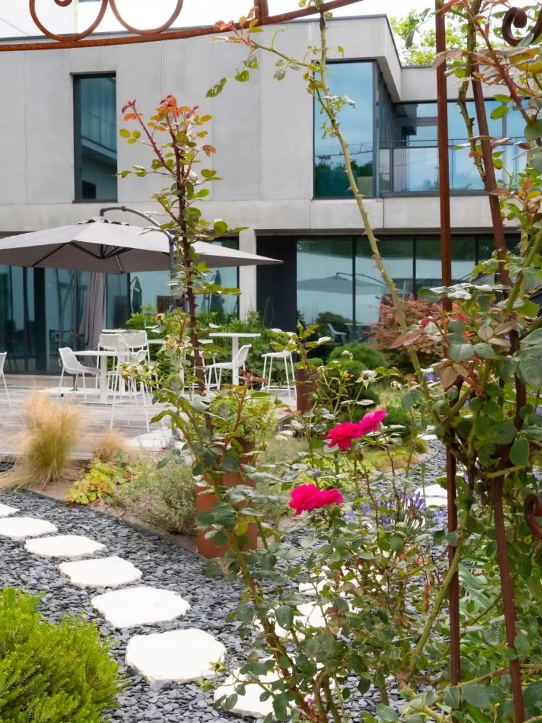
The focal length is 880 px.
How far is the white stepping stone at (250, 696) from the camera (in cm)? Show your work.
Edges: (214, 699), (272, 699)
Physical span ≈ 19.1 cm
Span in pixels = 272 - 214 = 58 px
Distance from the camera = focal length × physical span / span in pixels = 880 × 19.1 / 58 = 289.8 cm
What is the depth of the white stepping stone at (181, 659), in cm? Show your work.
Edges: (124, 659), (225, 651)
Physical span ≈ 38.3 cm
Span in pixels = √((225 - 124)² + (659 - 651)²) = 101 px
Distance from the camera = focal length × physical span / span in pixels = 880 × 38.3 / 101 = 333.7 cm
